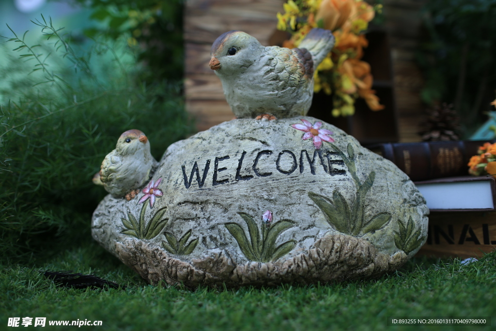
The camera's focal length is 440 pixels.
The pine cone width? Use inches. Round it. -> 2 in.
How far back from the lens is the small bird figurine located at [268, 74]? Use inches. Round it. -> 16 in.
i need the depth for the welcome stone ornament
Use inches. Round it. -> 15 in.
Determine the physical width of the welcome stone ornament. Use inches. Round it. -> 11 in.
